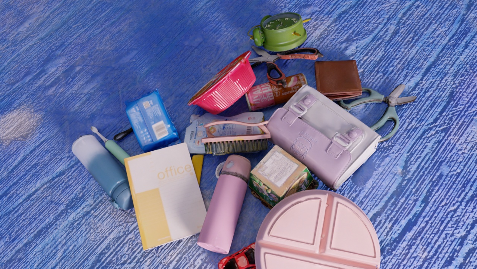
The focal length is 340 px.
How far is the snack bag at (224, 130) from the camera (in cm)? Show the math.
Edges: (184, 135), (262, 133)
Physical span across the view ≈ 18.5 cm
Span in the image = sqrt((262 - 184)^2 + (135 - 133)^2) = 78 px
Depth = focal length * physical span / span in the image = 340 * 18.5 / 78 = 80.6 cm
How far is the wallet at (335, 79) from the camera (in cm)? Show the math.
Edges: (315, 79), (360, 80)
Physical span across the view ≈ 10.6 cm
Span in the image = sqrt((360 - 315)^2 + (80 - 79)^2) = 45 px
Depth = focal length * physical span / span in the image = 340 * 10.6 / 45 = 80.1 cm
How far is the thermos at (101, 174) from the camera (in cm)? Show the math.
Edges: (79, 137), (133, 206)
Physical span across the view ≈ 20.4 cm
Span in the image = sqrt((133 - 79)^2 + (206 - 137)^2) = 88 px
Depth = focal length * physical span / span in the image = 340 * 20.4 / 88 = 78.8 cm
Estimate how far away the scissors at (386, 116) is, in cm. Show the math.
Edges: (339, 100), (383, 141)
Physical span across the view ≈ 13.7 cm
Span in the image = sqrt((383 - 339)^2 + (141 - 100)^2) = 60 px
Depth = focal length * physical span / span in the image = 340 * 13.7 / 60 = 77.6 cm
